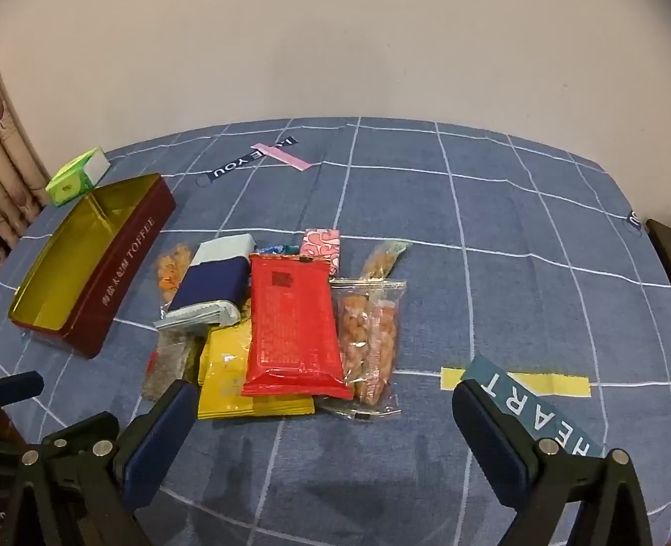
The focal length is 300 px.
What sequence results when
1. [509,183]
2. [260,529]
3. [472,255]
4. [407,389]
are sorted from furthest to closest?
[509,183] → [472,255] → [407,389] → [260,529]

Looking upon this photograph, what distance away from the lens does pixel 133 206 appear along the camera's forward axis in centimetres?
37.3

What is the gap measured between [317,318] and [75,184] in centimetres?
61.6

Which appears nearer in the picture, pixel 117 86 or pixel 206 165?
pixel 206 165

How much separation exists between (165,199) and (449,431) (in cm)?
39.1

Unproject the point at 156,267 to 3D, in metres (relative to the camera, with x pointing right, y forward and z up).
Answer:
(-0.195, 0.290, 0.009)

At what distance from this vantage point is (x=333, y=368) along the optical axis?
172 millimetres

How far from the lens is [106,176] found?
0.478 m

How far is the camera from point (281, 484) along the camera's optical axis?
0.510ft

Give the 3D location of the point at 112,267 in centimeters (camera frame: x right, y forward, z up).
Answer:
(-22.7, 25.1, 1.0)

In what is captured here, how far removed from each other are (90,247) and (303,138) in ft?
1.181

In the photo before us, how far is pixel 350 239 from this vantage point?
0.287 m

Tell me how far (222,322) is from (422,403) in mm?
144

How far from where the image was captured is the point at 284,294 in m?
0.198

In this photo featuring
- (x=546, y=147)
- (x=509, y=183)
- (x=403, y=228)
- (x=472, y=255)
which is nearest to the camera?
(x=472, y=255)

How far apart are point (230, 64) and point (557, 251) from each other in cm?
57.3

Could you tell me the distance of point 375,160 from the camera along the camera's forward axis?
374mm

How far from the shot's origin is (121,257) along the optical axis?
10.34 inches

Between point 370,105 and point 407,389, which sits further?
point 370,105

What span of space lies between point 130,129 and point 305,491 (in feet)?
2.562

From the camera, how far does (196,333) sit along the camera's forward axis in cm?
20.1

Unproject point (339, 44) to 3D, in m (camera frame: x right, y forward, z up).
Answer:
(0.011, 0.385, 0.366)
